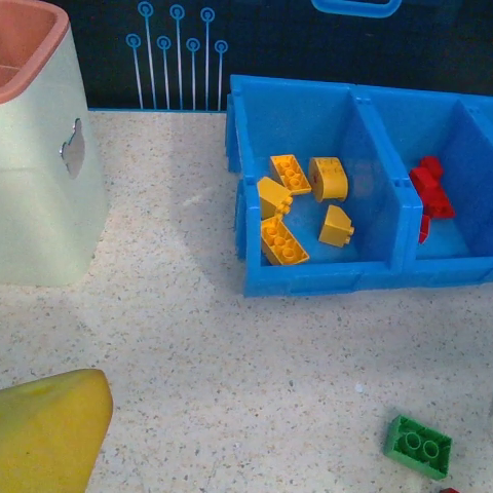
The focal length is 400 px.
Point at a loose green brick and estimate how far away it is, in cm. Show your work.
Position in the image: (419, 447)
Endpoints: (387, 432), (448, 461)
Size in pixels = √((448 − 387)² + (461 − 432)²) = 68 px
Physical size ≈ 5.2 cm
Depth = focal length × physical size / size in pixels = 400 × 5.2 / 68 = 30.6 cm
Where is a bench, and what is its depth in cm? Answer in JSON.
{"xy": [179, 340], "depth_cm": 36.4}
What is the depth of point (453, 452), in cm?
34.9
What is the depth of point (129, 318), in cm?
36.8
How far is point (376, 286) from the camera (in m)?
0.40
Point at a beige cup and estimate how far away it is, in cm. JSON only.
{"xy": [24, 175], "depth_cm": 26.6}
